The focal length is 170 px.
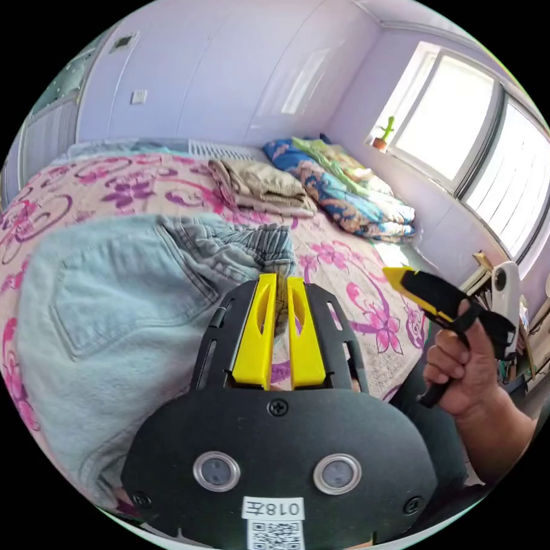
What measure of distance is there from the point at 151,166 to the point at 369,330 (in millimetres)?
1000

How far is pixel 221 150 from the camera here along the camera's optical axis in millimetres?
1109

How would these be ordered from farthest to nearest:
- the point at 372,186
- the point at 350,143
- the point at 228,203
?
the point at 350,143, the point at 372,186, the point at 228,203

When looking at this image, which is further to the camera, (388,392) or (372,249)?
(372,249)

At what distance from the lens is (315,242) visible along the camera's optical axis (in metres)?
0.570

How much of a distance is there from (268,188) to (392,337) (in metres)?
0.601

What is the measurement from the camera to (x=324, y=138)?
4.670 feet

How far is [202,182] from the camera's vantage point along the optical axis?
1.899 feet

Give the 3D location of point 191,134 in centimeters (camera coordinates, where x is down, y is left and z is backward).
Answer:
(-123.8, 75.4, -110.4)

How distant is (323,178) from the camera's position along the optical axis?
85.9cm

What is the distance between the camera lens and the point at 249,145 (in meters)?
1.416

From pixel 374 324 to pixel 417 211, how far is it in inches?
47.64

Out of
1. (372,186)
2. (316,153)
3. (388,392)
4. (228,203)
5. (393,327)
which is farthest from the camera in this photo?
(316,153)

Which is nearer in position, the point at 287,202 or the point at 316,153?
the point at 287,202

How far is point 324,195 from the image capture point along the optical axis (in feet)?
2.704

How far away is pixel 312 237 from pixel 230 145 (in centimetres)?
140.9

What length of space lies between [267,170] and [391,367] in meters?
0.852

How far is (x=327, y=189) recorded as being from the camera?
0.820 meters

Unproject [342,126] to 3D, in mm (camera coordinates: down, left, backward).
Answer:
(-1611, -710, -1332)

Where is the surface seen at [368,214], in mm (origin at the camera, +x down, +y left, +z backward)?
(-300, -459, -734)

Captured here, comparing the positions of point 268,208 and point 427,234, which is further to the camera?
point 427,234

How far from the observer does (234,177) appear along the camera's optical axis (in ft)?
1.821

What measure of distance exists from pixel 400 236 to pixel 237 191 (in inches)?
41.71
